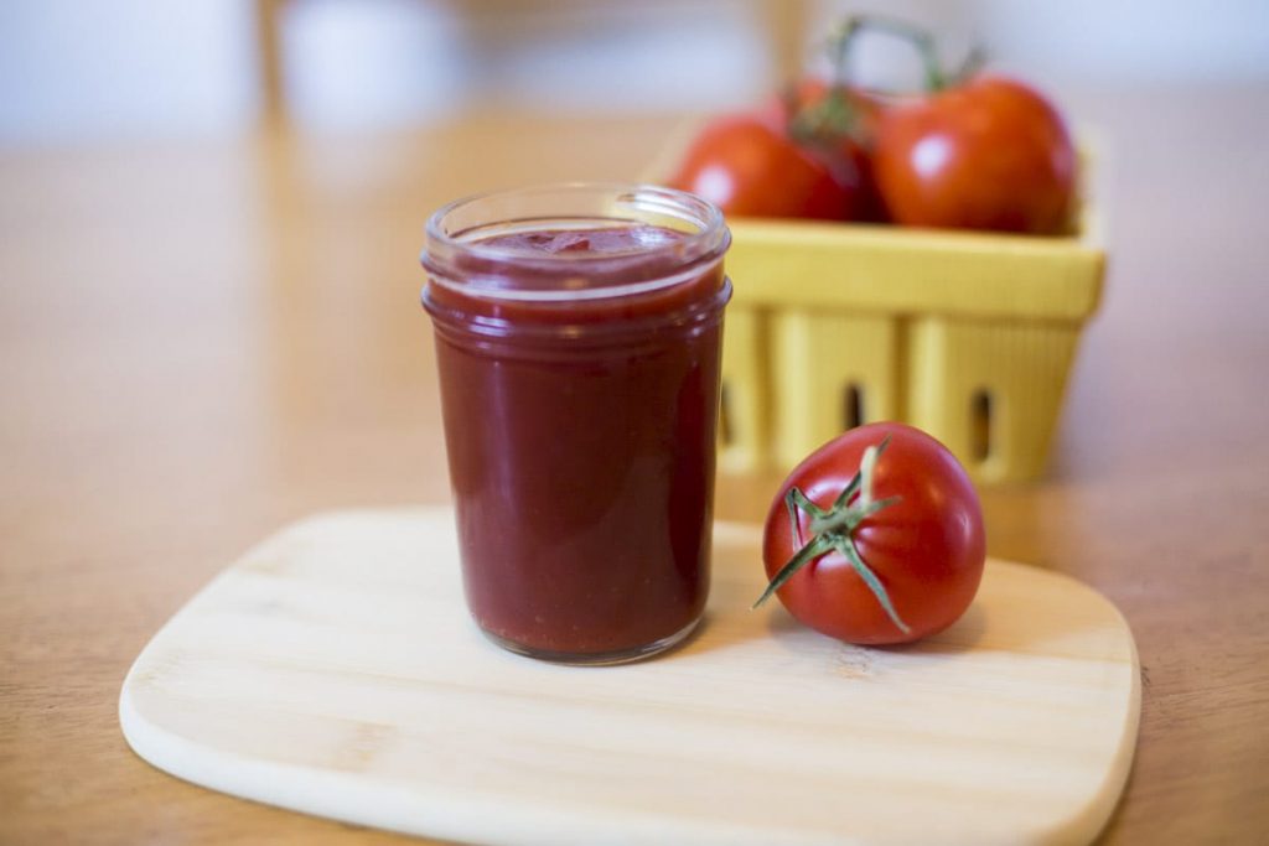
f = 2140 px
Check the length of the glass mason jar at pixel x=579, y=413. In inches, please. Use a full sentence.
In real life, the glass mason jar at pixel x=579, y=413 is about 4.2 inches long.
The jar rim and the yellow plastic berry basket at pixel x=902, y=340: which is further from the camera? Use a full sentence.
Comparing how far the jar rim and the yellow plastic berry basket at pixel x=902, y=340 are from the camera, the farther is the yellow plastic berry basket.
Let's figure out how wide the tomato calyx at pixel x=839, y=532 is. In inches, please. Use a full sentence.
To fit around the tomato calyx at pixel x=839, y=532, the fingers should spread 1.4 inches.
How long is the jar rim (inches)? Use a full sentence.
Physically, the jar rim is about 2.7 inches in length.
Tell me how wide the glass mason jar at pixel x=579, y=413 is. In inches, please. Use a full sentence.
The glass mason jar at pixel x=579, y=413 measures 2.4 inches across.
